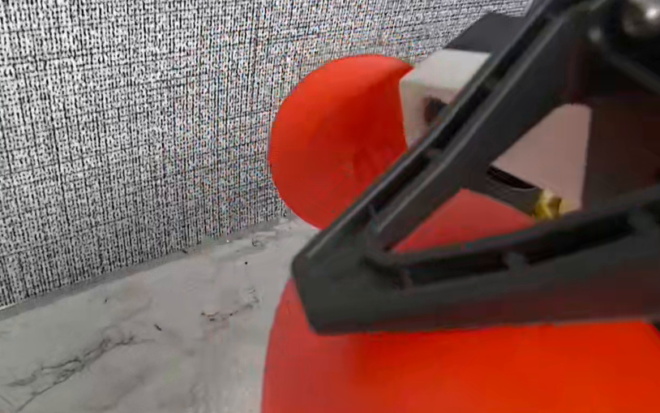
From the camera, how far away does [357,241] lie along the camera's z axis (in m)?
0.093

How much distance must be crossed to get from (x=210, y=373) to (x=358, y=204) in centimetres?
35.7

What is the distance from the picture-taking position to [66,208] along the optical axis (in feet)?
1.481

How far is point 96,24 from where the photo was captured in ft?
1.291

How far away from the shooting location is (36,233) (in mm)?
443

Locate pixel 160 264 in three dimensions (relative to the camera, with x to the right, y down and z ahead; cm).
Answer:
(-16.0, 5.1, 49.2)

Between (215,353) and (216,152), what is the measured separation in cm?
19.0

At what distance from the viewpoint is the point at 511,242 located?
0.260 feet

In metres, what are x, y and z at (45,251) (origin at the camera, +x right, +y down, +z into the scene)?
(-0.257, 0.039, 0.456)

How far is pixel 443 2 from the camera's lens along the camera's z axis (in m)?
0.625

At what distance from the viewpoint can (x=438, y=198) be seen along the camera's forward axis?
0.097 meters

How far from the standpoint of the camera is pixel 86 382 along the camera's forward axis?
38.7 centimetres

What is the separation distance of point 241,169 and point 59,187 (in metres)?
0.186

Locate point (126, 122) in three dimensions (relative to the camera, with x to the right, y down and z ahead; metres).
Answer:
(-0.178, -0.068, 0.452)

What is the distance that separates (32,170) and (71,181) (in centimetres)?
3.6

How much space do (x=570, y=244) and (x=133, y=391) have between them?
14.96 inches

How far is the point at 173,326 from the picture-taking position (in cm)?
44.2
